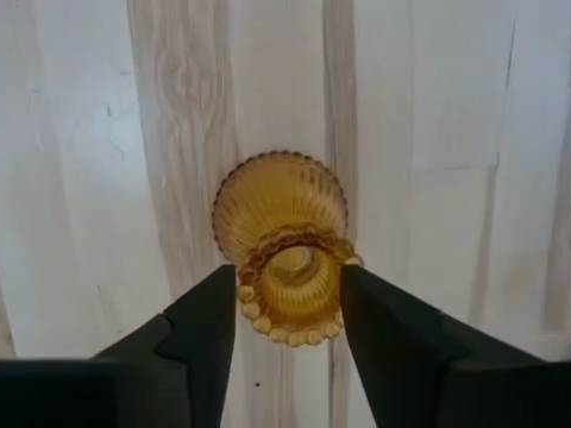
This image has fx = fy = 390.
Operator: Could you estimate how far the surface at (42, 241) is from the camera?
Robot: 194 mm
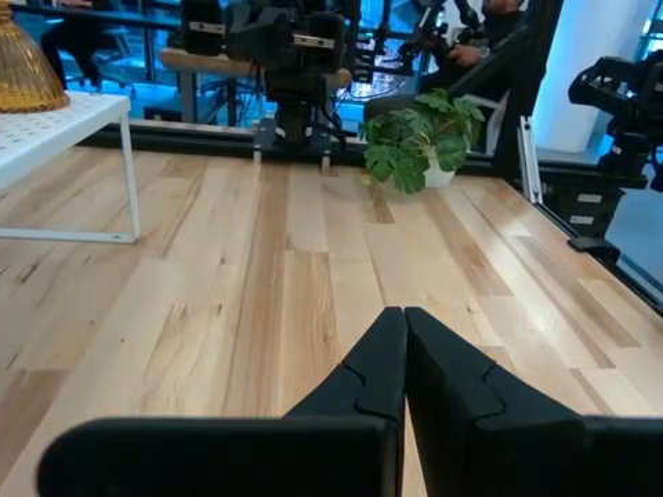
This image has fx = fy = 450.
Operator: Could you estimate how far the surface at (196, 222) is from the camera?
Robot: 527 mm
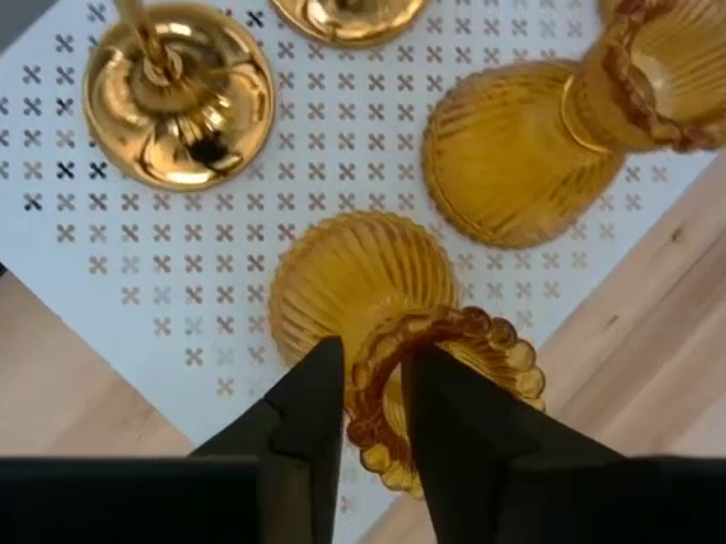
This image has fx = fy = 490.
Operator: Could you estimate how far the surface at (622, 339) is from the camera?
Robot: 350 mm
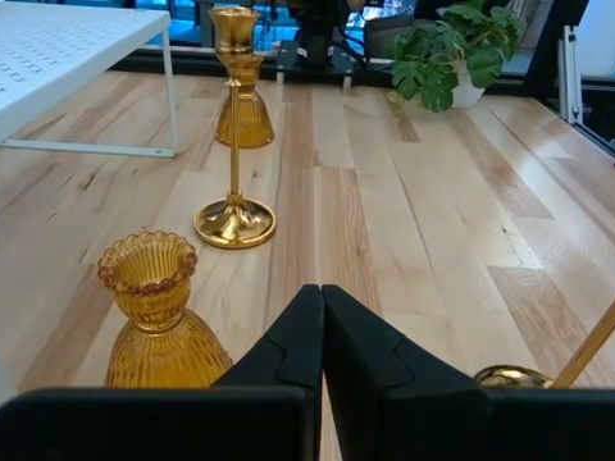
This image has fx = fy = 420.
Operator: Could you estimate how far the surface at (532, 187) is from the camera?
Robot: 457 mm
